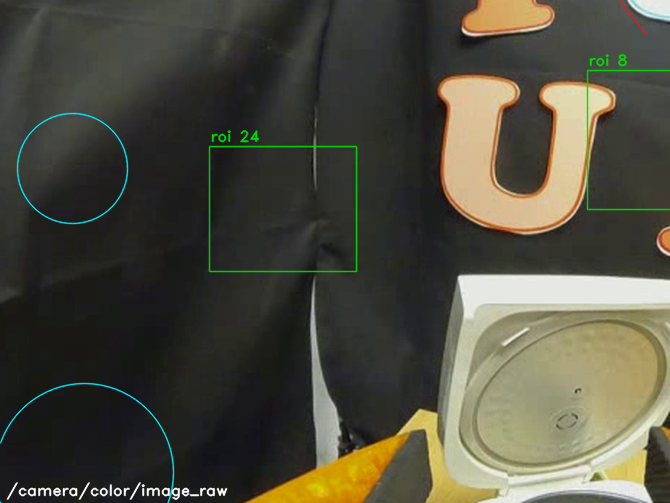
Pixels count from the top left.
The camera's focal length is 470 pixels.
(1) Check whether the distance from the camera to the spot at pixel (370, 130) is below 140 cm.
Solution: yes
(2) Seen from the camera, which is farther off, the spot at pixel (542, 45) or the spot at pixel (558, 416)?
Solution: spot at pixel (542, 45)
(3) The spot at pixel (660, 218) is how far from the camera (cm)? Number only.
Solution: 58.0
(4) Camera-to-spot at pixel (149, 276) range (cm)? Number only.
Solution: 68.3
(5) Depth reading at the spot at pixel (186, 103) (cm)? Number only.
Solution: 68.6
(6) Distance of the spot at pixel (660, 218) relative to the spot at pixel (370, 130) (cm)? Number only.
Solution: 56.8
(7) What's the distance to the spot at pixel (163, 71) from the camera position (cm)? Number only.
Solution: 63.8
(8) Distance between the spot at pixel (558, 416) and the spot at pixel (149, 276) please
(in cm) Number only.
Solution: 60.2
